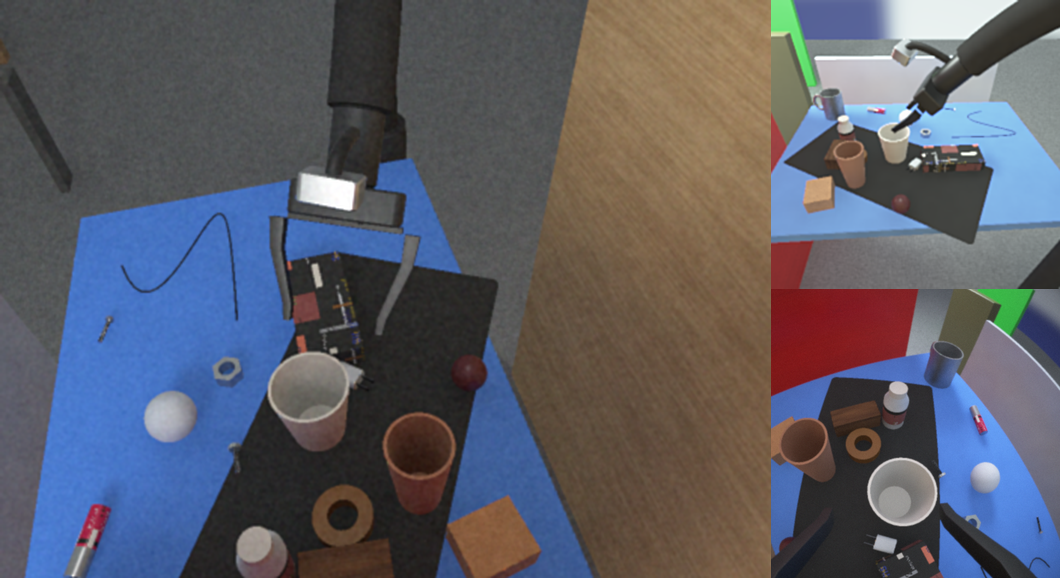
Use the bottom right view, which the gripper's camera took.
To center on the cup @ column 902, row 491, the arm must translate right.
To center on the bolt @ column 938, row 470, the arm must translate right.
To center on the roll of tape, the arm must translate left.
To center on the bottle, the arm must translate right.
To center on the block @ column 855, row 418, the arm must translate left.
